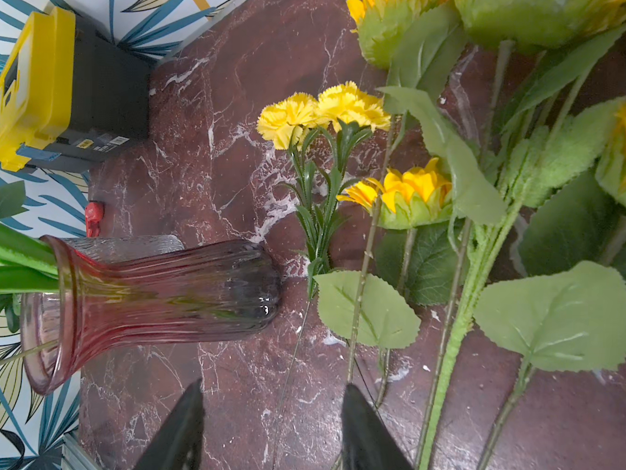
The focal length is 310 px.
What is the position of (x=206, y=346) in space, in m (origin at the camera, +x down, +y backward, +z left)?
(0.142, -0.419, 0.149)

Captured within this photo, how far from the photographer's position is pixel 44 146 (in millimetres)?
471

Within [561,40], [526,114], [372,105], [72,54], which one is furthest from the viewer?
[72,54]

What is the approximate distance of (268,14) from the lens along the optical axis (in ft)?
1.247

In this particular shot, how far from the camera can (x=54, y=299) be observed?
0.221 metres

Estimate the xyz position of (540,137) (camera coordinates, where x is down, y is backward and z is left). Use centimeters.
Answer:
(-5.8, -21.6, -13.9)

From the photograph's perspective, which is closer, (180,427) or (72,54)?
(180,427)

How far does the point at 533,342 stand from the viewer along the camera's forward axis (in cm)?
22.1

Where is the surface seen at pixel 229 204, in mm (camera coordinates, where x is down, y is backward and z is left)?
(-38, -406, 115)

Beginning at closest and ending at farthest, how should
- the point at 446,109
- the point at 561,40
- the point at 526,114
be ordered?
the point at 561,40 → the point at 526,114 → the point at 446,109

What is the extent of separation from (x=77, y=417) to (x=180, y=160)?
0.699 meters

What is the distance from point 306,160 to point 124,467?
599mm

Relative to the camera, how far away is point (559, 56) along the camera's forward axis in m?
0.200

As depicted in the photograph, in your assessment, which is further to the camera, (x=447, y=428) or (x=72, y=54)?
(x=72, y=54)

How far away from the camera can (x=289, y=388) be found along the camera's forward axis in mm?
344

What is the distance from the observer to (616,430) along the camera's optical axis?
21.9 cm

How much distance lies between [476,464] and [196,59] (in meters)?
0.550

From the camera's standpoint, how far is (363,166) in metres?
0.311

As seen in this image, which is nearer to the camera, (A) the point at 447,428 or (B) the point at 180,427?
(B) the point at 180,427

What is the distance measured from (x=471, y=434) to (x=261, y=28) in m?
0.444

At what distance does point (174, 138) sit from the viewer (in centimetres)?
48.3

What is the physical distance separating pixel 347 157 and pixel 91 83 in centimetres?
43.3

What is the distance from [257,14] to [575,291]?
0.414 meters
